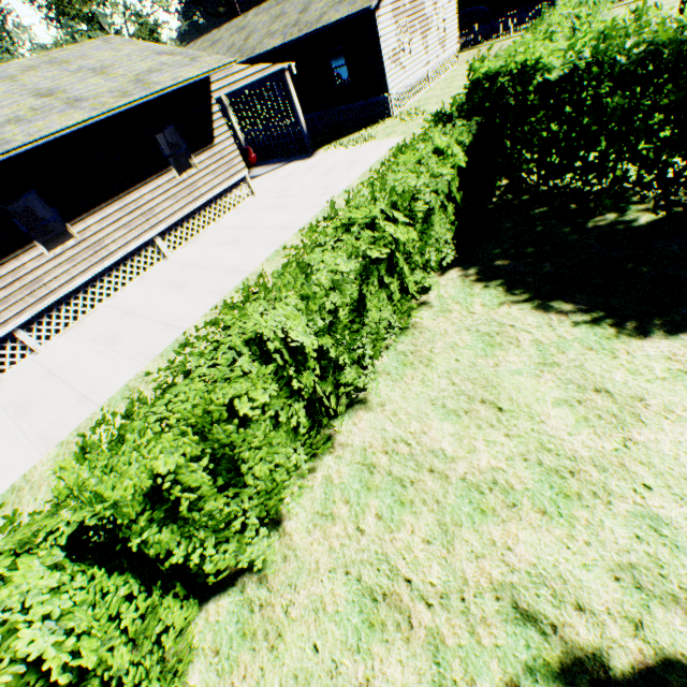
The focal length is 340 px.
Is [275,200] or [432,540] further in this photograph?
[275,200]

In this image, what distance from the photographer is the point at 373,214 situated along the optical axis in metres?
5.02

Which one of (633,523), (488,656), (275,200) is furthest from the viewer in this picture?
(275,200)

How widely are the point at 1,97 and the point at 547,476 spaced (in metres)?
16.5

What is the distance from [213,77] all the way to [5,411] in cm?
1293

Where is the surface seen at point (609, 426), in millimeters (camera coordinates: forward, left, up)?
(4059, -3139, -983)

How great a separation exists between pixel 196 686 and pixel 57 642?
188 cm

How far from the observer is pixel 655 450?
3.75 m

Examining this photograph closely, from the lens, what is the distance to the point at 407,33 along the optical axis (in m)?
18.0

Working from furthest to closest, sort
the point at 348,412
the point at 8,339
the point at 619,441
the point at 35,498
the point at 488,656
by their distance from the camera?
1. the point at 8,339
2. the point at 35,498
3. the point at 348,412
4. the point at 619,441
5. the point at 488,656

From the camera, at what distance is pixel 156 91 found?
10.3m

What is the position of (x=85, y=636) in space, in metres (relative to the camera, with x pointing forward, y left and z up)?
(2.46, 1.85, -2.09)

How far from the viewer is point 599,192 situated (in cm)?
637

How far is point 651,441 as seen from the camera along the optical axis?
12.5ft

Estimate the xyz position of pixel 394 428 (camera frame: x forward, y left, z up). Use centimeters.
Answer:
(490, -73, -122)

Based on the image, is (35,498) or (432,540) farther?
(35,498)

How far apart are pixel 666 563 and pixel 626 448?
44.6 inches

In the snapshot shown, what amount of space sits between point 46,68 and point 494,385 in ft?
56.9

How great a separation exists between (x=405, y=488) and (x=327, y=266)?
2.90m

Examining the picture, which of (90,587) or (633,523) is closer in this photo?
(90,587)

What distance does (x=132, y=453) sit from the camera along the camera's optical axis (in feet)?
9.48

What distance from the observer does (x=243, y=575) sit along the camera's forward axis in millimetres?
4094

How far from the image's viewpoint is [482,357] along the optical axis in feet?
17.5
